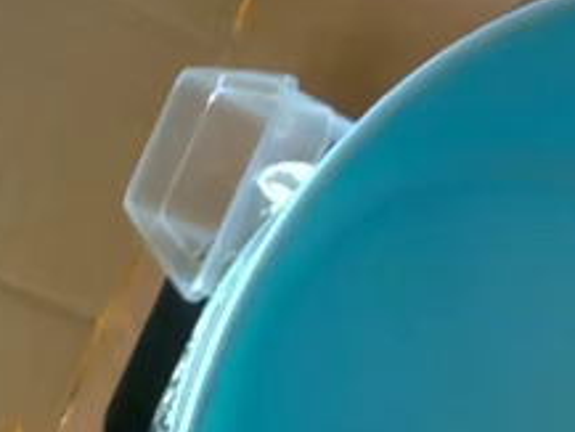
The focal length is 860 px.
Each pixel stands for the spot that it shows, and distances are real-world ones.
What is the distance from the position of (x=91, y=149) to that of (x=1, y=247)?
0.548 ft

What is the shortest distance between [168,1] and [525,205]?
0.97m

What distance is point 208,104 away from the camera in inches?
29.23

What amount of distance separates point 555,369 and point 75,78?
95.8cm

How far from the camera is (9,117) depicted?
39.78 inches

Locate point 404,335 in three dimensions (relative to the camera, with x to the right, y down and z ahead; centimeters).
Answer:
(1.7, 1.8, 13.1)

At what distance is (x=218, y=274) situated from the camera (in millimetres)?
456

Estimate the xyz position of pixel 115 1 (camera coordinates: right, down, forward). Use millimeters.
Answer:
(-210, -261, 1028)

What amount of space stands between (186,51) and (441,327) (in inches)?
38.16

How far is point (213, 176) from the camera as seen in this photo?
757 mm

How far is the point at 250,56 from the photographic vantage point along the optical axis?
966mm

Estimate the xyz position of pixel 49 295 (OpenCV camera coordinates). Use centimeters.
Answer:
(-30.5, 10.1, 106.6)

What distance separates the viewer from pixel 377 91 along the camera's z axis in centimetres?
60.4

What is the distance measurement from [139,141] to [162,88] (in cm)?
7.2

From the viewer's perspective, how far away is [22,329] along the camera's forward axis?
3.491ft

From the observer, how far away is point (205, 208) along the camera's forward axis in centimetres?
76.0

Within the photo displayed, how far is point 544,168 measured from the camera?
0.430ft
